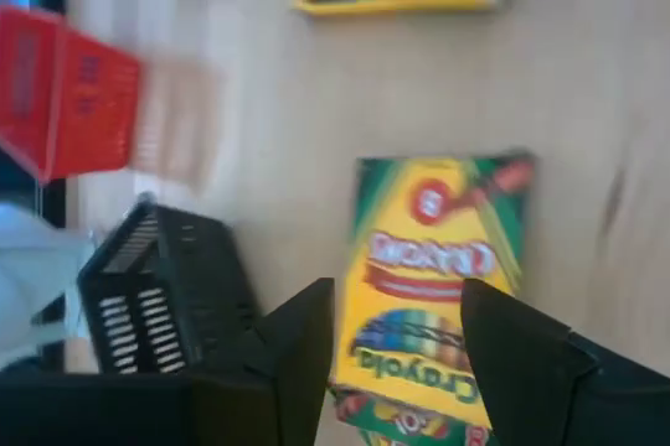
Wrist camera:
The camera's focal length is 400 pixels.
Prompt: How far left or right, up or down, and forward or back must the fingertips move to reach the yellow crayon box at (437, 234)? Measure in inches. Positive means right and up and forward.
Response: (0.8, 0.0, 1.8)

